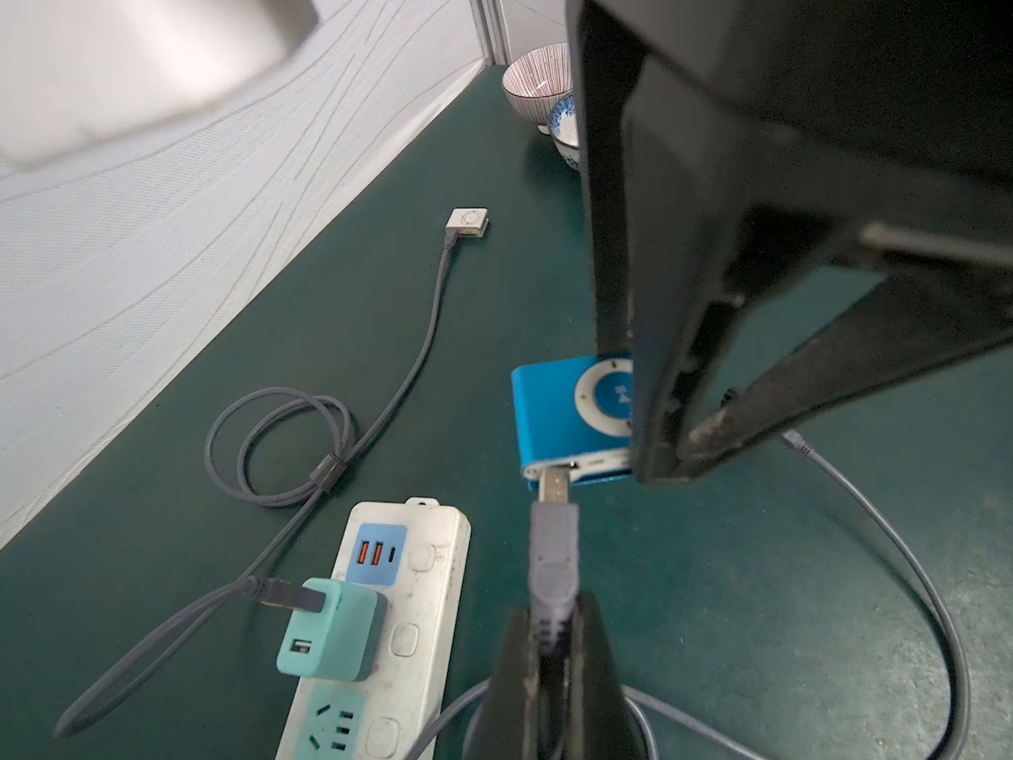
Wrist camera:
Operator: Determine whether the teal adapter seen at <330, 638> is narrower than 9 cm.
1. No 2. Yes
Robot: 2
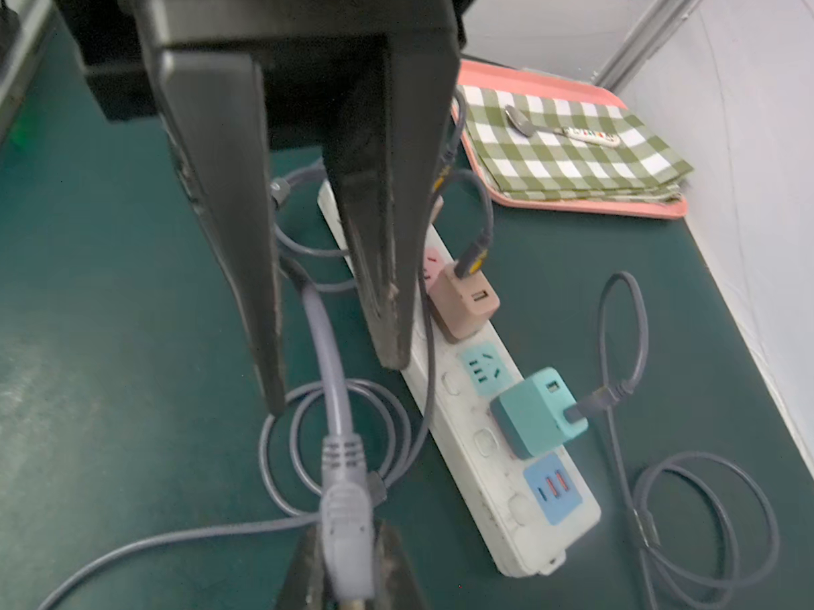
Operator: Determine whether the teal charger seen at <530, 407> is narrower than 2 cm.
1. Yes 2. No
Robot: 2
